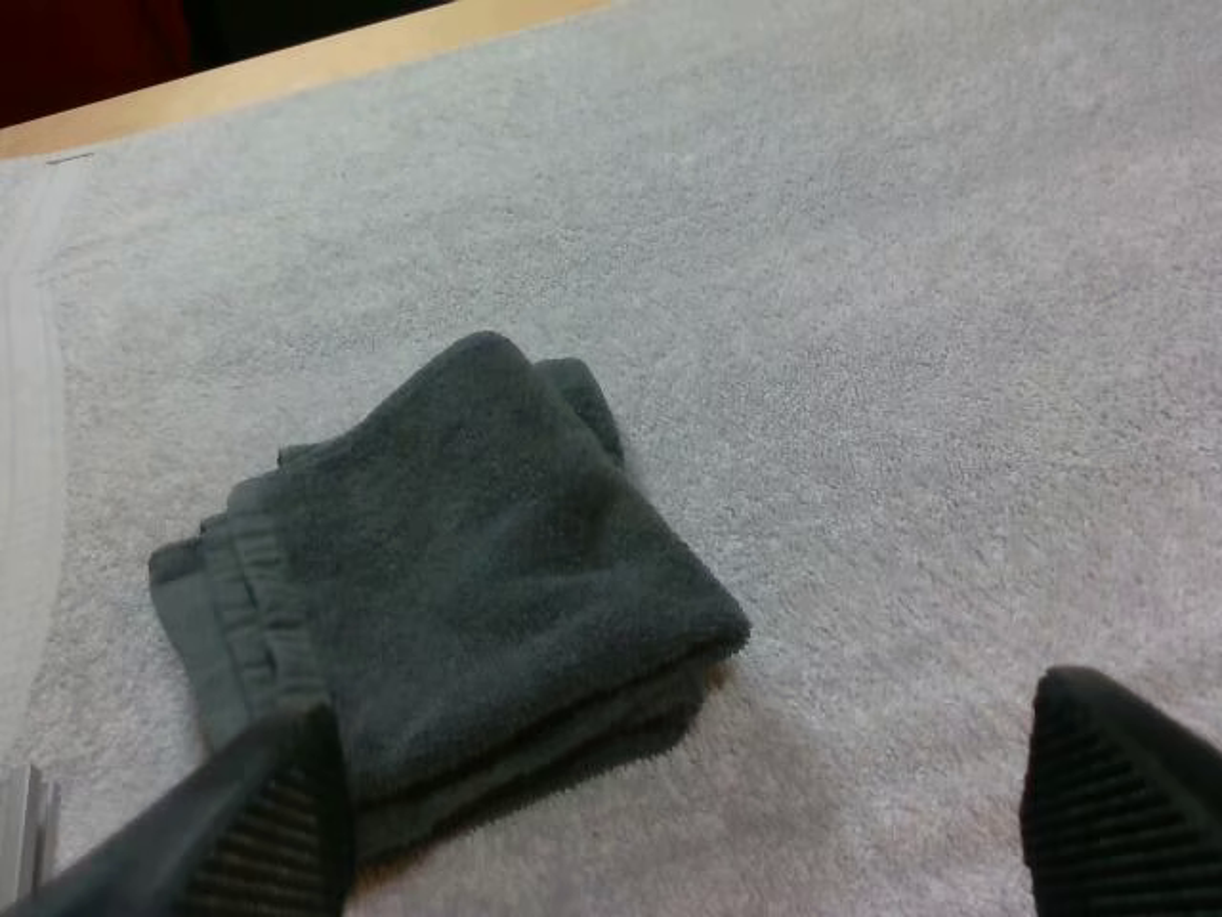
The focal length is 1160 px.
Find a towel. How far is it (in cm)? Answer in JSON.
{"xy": [455, 572], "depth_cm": 33.0}
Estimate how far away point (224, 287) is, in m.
0.53
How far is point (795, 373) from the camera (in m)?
0.44
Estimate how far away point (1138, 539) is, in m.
0.37
